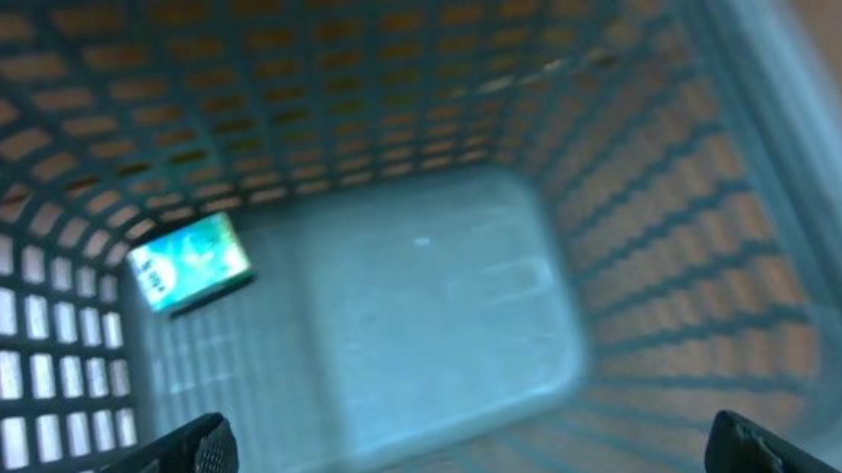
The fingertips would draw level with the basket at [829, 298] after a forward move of 4 inches.
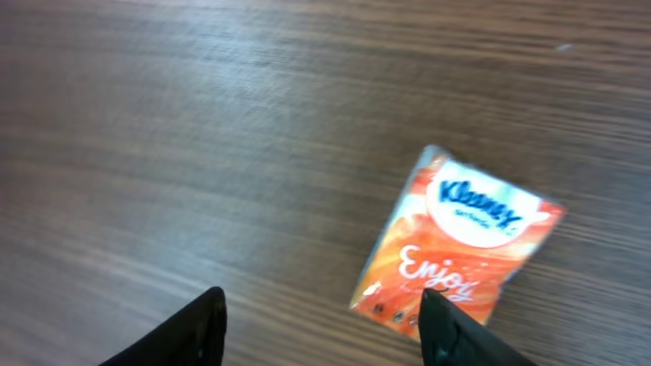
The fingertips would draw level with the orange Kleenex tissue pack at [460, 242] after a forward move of 1 inch.
